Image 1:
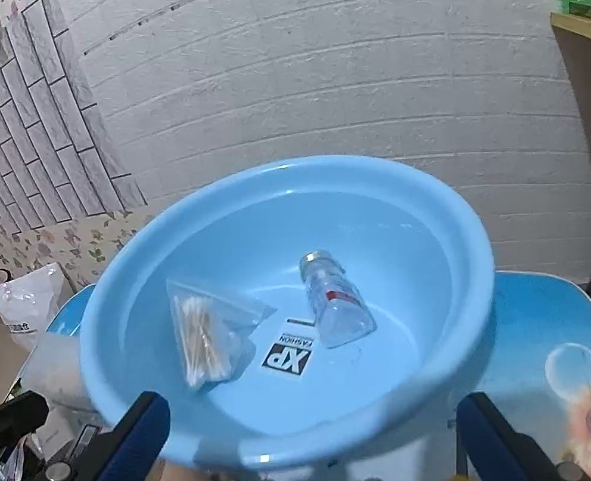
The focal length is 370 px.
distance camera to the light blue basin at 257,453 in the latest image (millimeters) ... 113
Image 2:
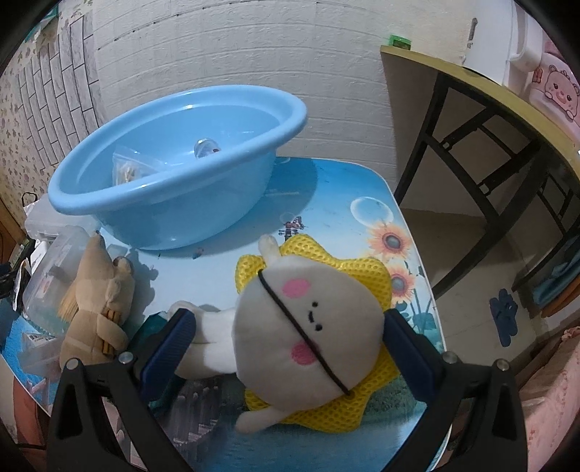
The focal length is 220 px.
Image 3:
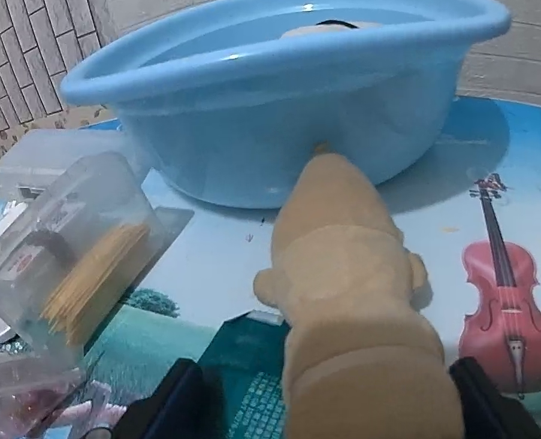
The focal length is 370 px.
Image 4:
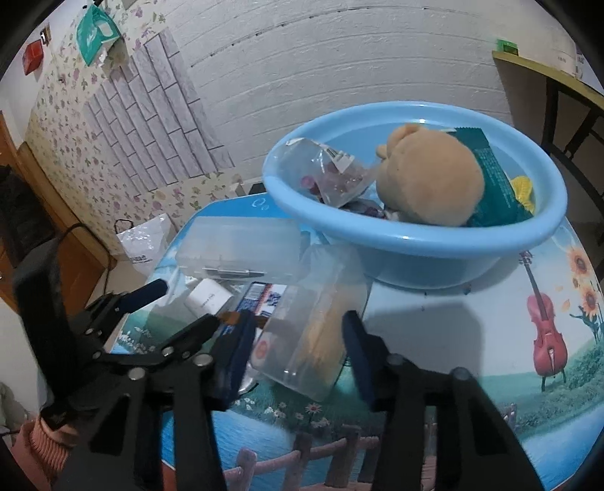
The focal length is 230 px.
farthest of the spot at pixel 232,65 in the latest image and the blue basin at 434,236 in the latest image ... spot at pixel 232,65 in the latest image
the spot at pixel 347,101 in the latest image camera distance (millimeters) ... 525
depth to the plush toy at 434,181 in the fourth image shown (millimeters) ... 75
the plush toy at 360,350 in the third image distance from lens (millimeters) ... 78
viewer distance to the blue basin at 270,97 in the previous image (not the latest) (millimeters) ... 121
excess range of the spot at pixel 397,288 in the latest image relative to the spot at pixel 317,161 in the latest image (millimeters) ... 33
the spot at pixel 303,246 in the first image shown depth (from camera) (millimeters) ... 318
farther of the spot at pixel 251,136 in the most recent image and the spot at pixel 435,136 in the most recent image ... spot at pixel 251,136 in the most recent image
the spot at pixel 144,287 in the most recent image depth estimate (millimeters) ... 189
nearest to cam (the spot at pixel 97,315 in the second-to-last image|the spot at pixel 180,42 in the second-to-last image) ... spot at pixel 97,315 in the second-to-last image
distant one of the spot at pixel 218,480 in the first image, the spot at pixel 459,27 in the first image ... spot at pixel 459,27 in the first image
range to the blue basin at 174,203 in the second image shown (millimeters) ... 123
